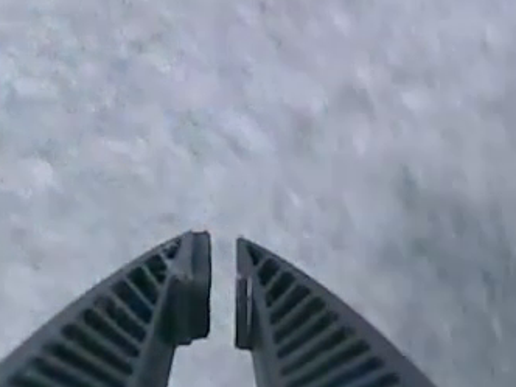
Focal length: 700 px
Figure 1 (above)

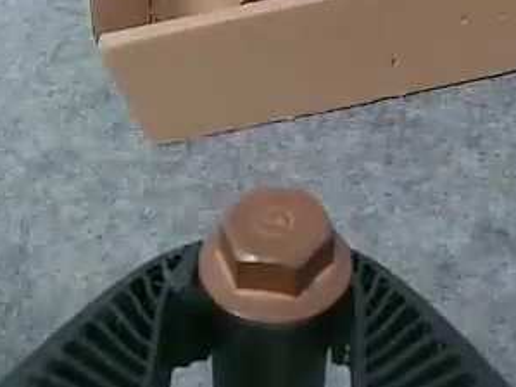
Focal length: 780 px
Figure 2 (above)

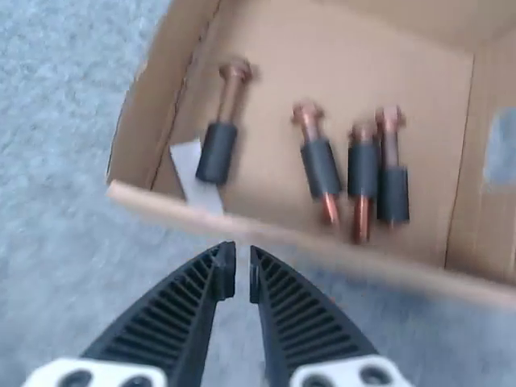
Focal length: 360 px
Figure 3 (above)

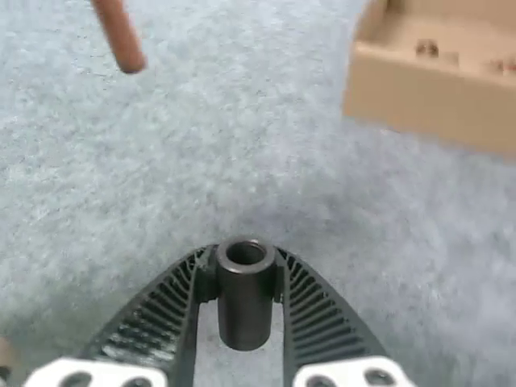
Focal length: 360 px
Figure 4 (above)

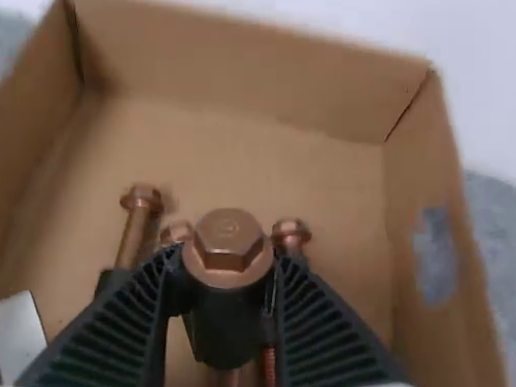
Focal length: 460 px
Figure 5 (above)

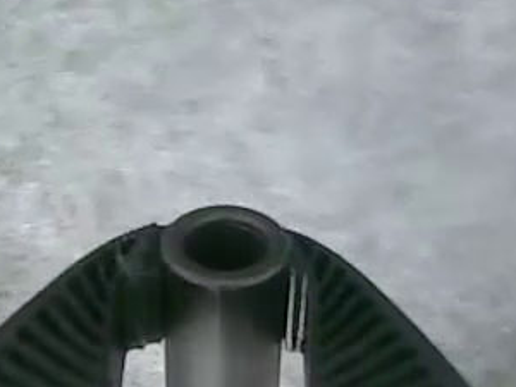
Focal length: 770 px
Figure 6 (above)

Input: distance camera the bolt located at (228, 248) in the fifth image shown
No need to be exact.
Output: 113mm.
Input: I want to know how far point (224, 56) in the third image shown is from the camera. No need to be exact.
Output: 233mm.
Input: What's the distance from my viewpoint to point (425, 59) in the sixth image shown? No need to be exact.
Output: 223mm.
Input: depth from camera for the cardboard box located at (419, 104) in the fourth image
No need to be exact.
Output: 293mm.
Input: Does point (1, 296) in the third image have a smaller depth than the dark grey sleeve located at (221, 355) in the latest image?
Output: No.
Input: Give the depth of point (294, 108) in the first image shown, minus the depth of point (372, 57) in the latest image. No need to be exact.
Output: 54mm.
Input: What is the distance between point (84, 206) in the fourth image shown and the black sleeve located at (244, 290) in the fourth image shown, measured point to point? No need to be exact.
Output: 217mm.
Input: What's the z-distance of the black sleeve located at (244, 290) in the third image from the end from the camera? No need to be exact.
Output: 118mm.
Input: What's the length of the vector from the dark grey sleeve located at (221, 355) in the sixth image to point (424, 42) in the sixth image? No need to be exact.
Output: 133mm.
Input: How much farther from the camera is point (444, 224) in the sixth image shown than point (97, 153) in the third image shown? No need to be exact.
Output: 33mm.
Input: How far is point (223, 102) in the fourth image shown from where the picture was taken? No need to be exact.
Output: 349mm.
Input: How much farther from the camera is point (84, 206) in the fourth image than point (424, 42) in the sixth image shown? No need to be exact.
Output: 66mm.
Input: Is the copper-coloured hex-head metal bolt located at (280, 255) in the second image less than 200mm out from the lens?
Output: Yes.
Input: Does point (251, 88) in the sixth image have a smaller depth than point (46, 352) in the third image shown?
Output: No.
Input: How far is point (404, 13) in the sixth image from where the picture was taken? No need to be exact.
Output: 217mm.
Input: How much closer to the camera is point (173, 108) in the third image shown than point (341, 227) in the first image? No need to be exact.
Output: 47mm.
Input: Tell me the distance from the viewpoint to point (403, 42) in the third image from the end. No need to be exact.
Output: 387mm.
